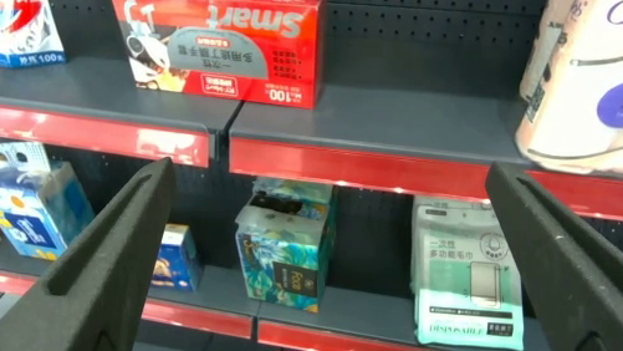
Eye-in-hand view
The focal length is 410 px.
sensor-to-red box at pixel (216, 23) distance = 44.8 centimetres
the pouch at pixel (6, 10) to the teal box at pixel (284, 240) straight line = 46.5 centimetres
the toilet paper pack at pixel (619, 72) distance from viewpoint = 35.2 centimetres
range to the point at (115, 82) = 52.0 centimetres
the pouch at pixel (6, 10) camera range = 51.3 centimetres
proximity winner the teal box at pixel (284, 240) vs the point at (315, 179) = The point at (315, 179)
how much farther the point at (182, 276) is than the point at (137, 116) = 22.4 centimetres
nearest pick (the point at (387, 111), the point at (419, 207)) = The point at (387, 111)
